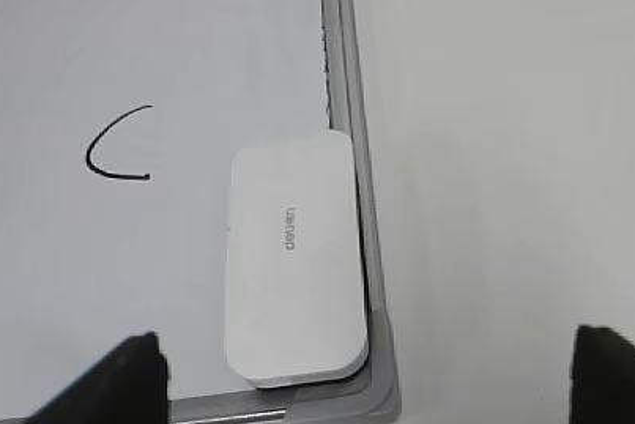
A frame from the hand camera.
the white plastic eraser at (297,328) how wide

The white plastic eraser at (297,328): about 5.9 centimeters.

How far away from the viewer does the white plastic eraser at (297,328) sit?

Its depth is about 32.4 centimeters.

